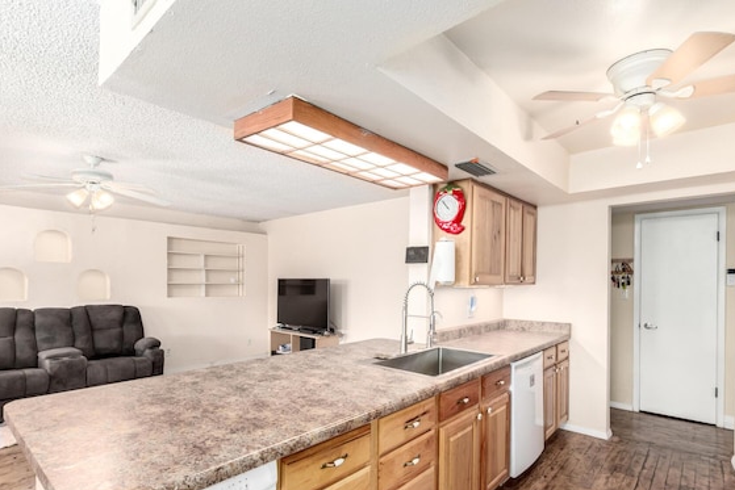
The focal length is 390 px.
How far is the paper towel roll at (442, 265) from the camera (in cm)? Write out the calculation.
Edges: (442, 239), (442, 285)
True size ~ 32.1 cm
Size in the image = 285 - 239 = 46 px
Depth = focal length * true size / size in the image = 390 * 32.1 / 46 = 272.2 cm
